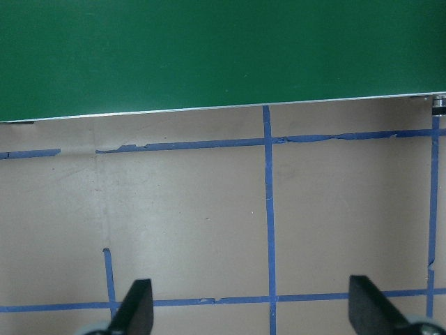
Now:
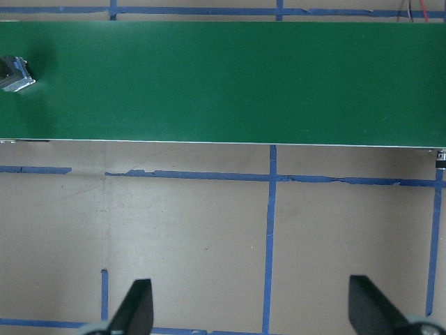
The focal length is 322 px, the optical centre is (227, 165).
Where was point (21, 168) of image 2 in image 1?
[8, 154]
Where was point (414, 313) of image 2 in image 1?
[417, 262]
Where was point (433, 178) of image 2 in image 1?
[430, 127]
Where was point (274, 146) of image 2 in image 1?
[267, 108]
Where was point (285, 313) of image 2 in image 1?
[290, 274]
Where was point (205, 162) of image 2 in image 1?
[197, 130]
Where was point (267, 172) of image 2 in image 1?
[262, 136]
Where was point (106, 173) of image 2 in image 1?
[97, 151]
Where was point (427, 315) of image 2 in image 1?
[430, 264]
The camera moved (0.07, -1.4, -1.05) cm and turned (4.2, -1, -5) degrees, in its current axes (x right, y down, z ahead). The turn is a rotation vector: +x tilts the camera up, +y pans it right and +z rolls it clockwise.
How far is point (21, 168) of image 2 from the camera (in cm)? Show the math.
Same point in image 1: (8, 154)
Lens distortion: small
With the camera's turn undone = (8, 154) rotated by (-4.2, 1, 5) degrees = (17, 159)
Disparity in y = 159 − 168 = -9 px, too small to triangulate
Depth by eye ≈ 48.7 cm
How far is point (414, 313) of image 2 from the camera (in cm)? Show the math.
Same point in image 1: (417, 262)
Lens distortion: small
With the camera's turn undone = (417, 262) rotated by (-4.2, 1, 5) degrees = (419, 307)
Disparity in y = 307 − 313 = -6 px, too small to triangulate
Depth by eye ≈ 47.0 cm
